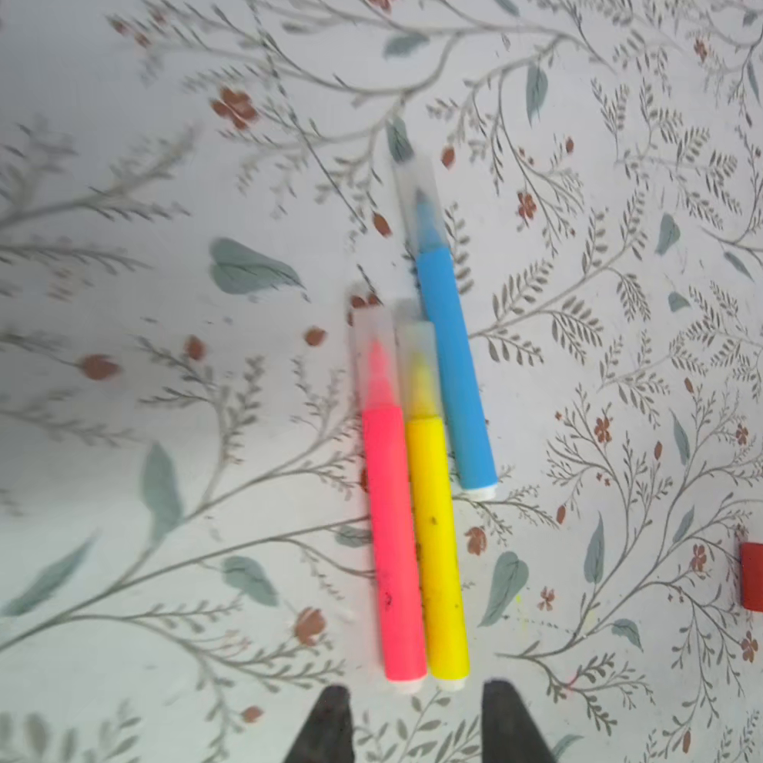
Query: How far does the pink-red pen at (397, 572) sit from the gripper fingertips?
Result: Around 96 mm, I'd say.
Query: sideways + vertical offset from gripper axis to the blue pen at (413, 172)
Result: You'd move 2 mm left and 76 mm up.
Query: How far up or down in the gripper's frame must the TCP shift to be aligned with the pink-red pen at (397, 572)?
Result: You'd move 45 mm down.
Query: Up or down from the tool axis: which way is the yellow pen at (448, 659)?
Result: Move the gripper down.
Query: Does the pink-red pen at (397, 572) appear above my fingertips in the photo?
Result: Yes.
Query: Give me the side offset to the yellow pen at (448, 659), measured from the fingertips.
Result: It's 11 mm right.
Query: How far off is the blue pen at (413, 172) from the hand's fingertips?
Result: That's about 186 mm.
